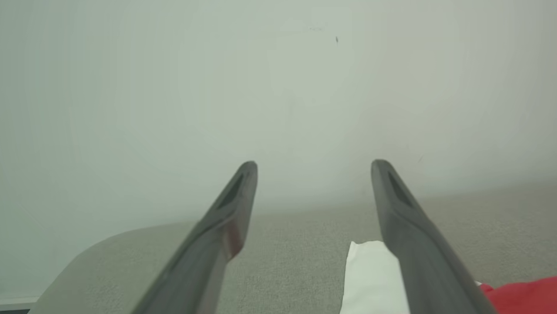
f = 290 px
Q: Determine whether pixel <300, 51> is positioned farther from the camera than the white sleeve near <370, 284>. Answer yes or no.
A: Yes.
